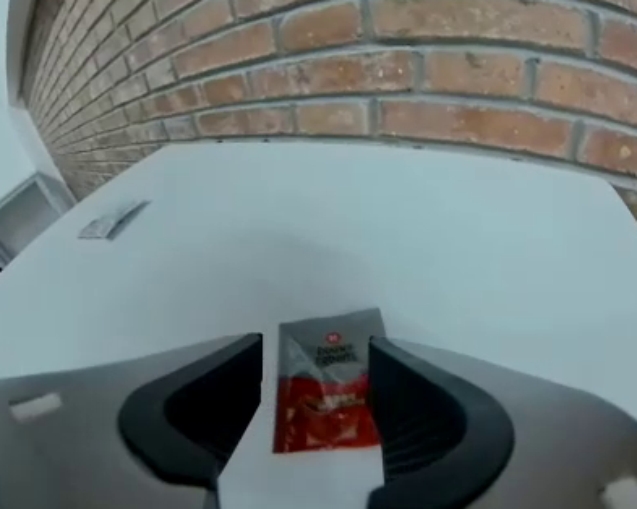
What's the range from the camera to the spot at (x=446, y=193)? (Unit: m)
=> 0.208 meters or so.
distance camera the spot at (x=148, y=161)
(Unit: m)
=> I'd say 0.441 meters.
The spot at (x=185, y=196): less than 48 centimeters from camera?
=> yes
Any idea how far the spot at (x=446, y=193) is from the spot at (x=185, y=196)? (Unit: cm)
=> Around 30.7 centimeters.
